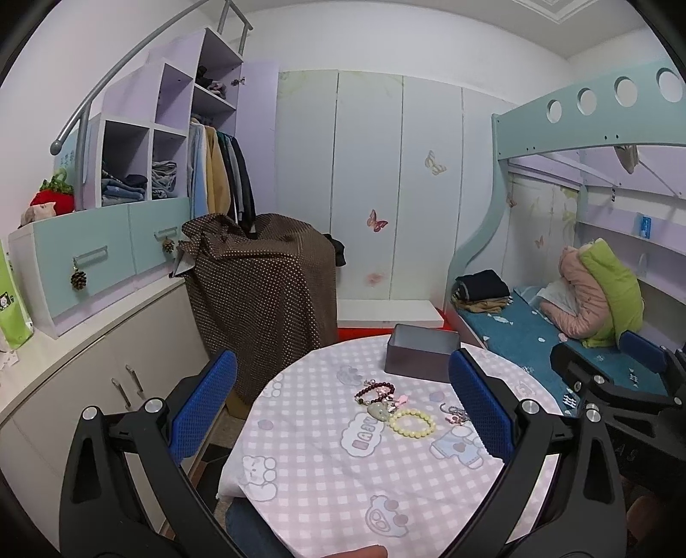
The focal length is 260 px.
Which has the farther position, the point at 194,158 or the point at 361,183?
the point at 361,183

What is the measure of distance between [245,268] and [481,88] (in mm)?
1779

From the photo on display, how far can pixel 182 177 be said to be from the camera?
0.92 meters

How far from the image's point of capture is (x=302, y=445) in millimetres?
321

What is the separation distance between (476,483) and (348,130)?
1.61m

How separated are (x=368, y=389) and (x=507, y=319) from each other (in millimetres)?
1189

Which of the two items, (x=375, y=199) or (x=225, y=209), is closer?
(x=225, y=209)

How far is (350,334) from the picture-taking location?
4.507 ft

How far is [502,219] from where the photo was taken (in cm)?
148.0

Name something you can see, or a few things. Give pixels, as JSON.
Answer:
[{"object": "red bracelet", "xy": [374, 393]}]

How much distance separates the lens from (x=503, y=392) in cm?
7.2

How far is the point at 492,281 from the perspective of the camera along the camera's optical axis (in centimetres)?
139.1

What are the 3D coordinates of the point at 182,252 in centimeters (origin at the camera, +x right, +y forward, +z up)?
(-58.4, 82.6, 8.7)

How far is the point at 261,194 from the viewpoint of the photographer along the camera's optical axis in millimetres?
1429

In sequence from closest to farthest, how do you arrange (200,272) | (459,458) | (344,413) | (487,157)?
(459,458)
(344,413)
(200,272)
(487,157)

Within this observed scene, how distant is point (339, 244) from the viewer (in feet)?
4.70

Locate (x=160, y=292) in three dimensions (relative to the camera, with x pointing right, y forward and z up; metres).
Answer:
(-0.593, 0.704, -0.053)

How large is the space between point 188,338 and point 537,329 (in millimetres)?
1671
